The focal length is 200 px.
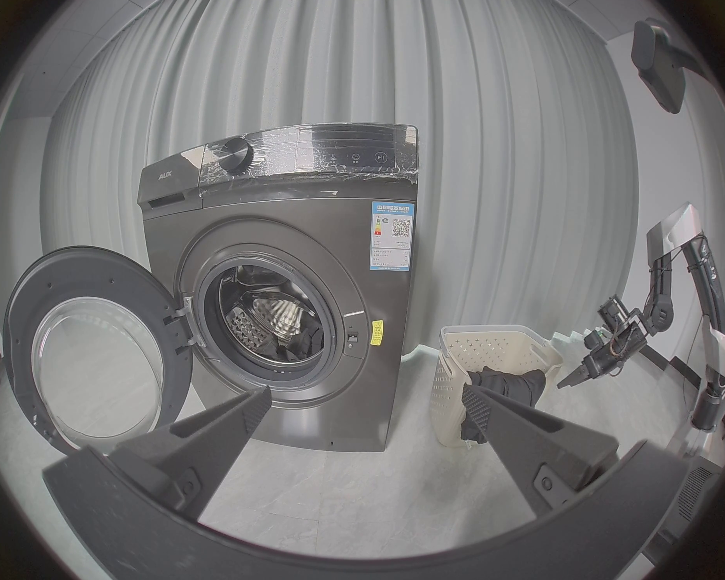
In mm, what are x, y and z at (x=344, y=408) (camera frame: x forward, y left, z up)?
(457, 45, -294)

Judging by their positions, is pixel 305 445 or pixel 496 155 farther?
pixel 496 155

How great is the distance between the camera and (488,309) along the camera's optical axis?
946 millimetres

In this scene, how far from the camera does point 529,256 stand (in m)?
0.855

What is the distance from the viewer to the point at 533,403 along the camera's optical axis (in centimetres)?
39.6

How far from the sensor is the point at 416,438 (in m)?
0.598

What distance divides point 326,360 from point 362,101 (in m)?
0.962

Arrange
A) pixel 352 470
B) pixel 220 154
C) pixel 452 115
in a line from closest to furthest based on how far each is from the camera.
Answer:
pixel 220 154, pixel 352 470, pixel 452 115

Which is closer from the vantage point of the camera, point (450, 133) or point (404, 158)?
point (404, 158)

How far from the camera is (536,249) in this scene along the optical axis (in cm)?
89.6

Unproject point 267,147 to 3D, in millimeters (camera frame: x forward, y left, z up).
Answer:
(263, 152, 229)

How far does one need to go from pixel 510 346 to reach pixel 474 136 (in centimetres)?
89.2

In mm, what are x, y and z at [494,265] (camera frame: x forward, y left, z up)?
(878, -648, 117)

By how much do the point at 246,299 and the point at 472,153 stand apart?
3.635ft

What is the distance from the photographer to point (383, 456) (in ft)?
1.771

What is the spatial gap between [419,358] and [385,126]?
101.8cm

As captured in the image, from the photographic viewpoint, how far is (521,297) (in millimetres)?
942

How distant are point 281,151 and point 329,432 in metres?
0.665

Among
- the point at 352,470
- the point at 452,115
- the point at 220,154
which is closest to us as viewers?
the point at 220,154

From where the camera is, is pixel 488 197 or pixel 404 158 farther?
pixel 488 197

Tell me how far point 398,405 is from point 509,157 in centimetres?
119.4

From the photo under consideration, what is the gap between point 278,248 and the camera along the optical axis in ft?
1.099

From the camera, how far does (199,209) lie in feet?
0.972
